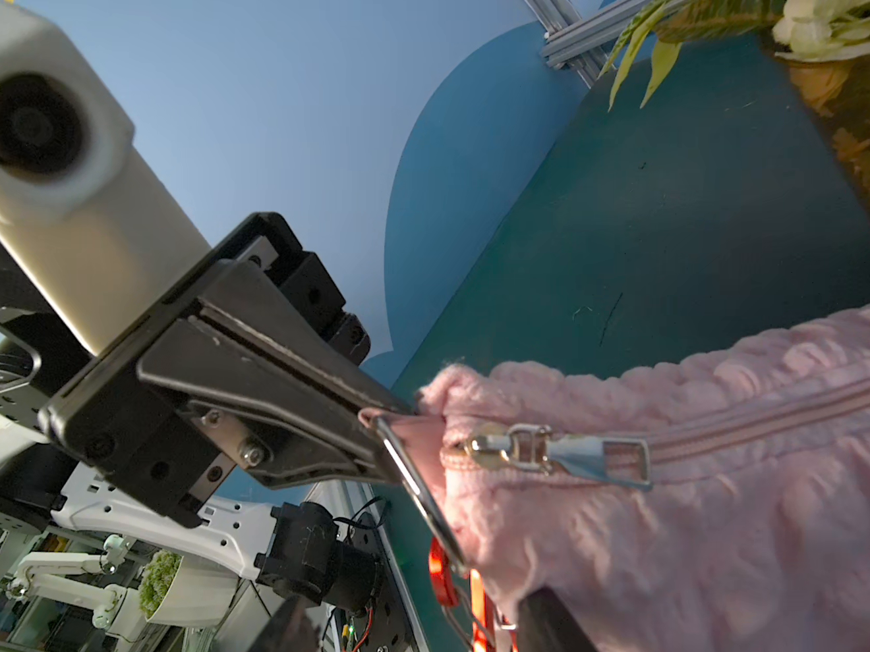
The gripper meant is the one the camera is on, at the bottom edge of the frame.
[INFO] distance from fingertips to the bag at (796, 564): 0.10 meters
